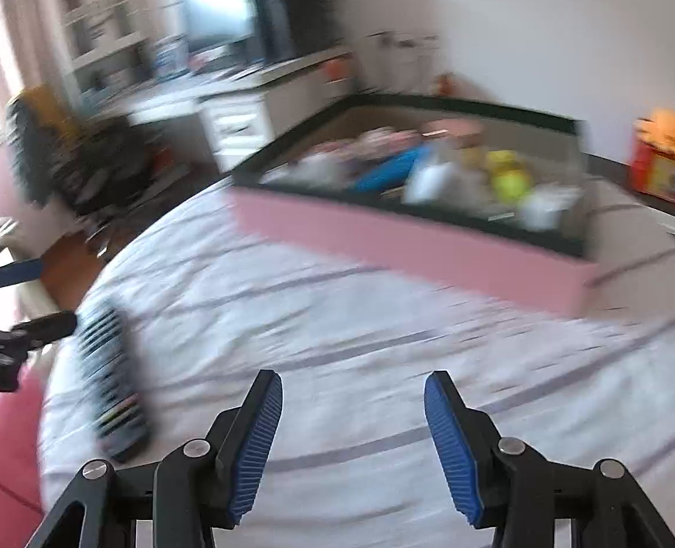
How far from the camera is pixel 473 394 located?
167 millimetres

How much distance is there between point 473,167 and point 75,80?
7.556 feet

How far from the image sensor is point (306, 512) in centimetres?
13.6

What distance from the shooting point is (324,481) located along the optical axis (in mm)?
147

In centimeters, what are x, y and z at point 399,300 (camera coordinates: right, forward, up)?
(3.9, 22.3, -1.7)

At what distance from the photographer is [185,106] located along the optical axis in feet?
3.654

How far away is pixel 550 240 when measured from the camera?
161 mm

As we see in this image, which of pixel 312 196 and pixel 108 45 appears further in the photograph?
pixel 108 45

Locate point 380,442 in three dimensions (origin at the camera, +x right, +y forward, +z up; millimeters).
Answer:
(20, 158, -80)

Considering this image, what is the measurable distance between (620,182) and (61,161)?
7.549 ft

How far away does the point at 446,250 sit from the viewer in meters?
0.199

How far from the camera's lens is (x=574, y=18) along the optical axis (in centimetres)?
71.9

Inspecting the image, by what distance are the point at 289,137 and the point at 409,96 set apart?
0.153 meters

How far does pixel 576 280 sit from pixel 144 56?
101.43 inches

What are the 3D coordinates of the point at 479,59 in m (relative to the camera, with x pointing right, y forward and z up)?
(0.474, 1.003, 0.738)

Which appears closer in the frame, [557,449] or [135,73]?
[557,449]

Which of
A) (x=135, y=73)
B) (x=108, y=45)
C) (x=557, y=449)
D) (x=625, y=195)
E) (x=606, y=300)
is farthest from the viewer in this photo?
(x=135, y=73)

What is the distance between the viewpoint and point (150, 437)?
17.2 cm

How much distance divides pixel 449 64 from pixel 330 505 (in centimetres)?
132.4

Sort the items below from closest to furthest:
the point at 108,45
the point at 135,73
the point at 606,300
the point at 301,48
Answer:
the point at 606,300, the point at 301,48, the point at 108,45, the point at 135,73

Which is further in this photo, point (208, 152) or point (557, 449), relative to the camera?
point (208, 152)

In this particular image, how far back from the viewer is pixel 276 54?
1056 millimetres

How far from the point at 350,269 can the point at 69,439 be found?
0.766ft
